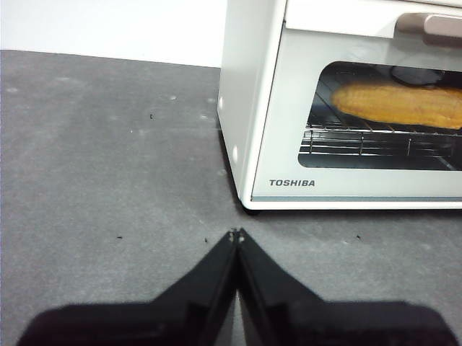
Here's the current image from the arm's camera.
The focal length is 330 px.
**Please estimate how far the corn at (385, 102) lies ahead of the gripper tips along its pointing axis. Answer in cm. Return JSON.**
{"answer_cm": 15.0}

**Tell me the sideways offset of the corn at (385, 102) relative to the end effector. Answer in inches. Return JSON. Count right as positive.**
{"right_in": 4.4}

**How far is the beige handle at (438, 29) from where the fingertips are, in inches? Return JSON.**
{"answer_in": 6.9}

